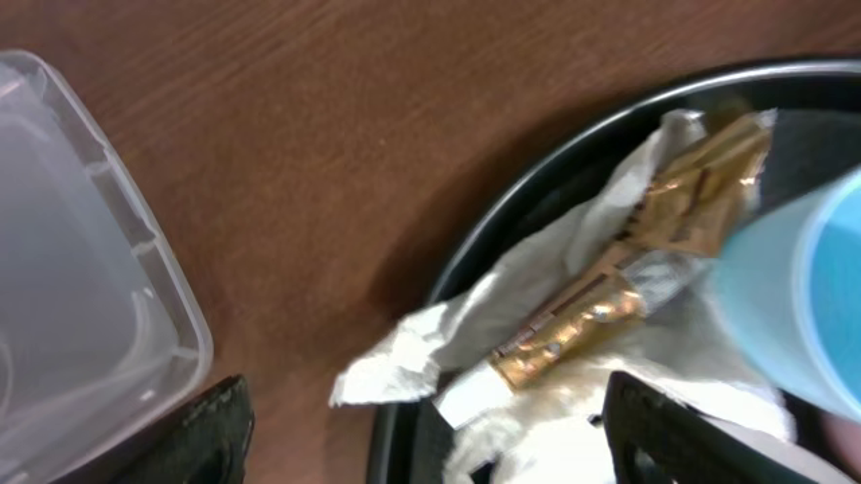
if the hand moves 0.2 m straight ahead, does it still fall short of the shallow black tray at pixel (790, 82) No
lateral offset of the shallow black tray from the gripper fingers, in m? 0.151 m right
